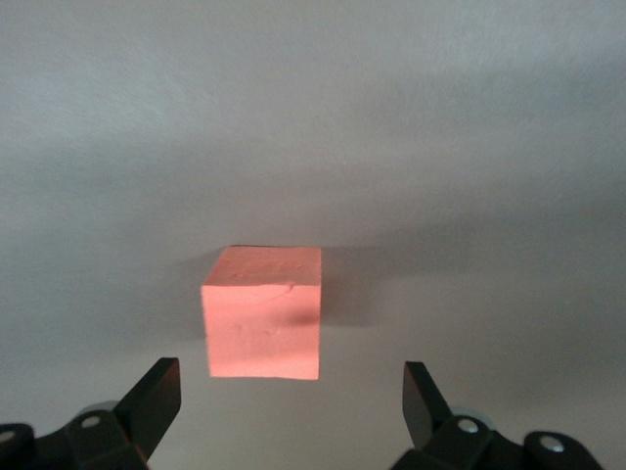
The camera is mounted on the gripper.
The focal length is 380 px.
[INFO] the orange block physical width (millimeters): 61
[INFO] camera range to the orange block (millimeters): 196
